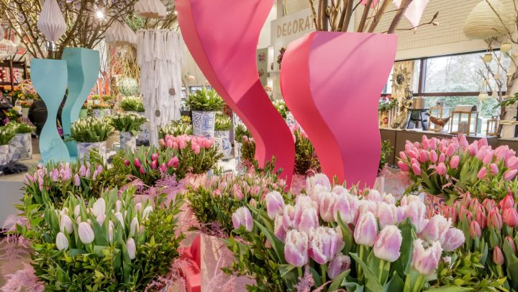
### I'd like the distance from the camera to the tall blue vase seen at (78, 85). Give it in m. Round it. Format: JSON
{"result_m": 4.1}

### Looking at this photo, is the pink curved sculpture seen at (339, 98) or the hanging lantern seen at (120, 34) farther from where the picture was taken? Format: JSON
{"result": "hanging lantern"}

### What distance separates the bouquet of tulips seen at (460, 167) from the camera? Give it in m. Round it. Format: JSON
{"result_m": 1.9}

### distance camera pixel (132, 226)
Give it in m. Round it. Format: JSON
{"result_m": 1.4}

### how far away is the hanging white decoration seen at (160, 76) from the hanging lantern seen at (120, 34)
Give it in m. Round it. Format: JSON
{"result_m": 0.6}

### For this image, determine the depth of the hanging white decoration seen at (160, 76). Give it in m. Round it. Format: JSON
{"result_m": 4.0}

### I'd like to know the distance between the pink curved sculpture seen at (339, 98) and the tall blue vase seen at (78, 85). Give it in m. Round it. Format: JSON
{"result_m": 3.1}

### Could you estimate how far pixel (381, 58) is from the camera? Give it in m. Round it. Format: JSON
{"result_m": 1.8}

